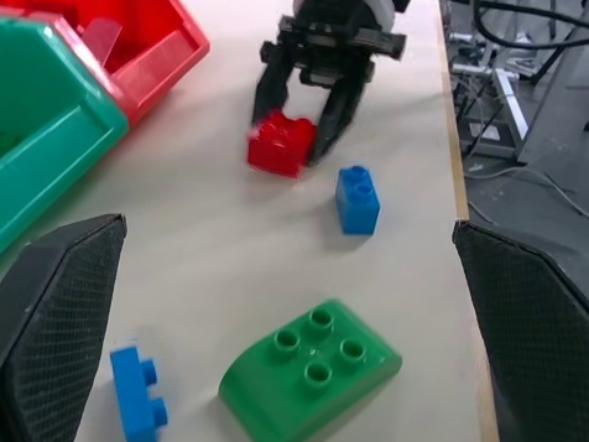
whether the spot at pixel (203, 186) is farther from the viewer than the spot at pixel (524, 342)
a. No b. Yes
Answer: b. Yes
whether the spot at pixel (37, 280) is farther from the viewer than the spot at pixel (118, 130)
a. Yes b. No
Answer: b. No
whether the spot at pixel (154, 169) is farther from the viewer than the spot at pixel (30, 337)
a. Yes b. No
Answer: a. Yes
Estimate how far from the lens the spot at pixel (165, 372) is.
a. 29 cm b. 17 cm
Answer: b. 17 cm
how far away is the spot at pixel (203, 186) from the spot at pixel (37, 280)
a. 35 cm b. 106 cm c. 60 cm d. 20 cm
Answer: d. 20 cm
